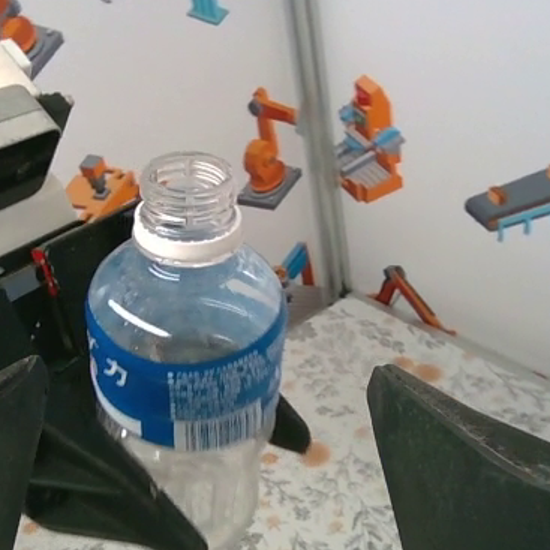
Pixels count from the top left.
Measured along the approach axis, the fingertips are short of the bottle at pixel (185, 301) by 2.7 centimetres.
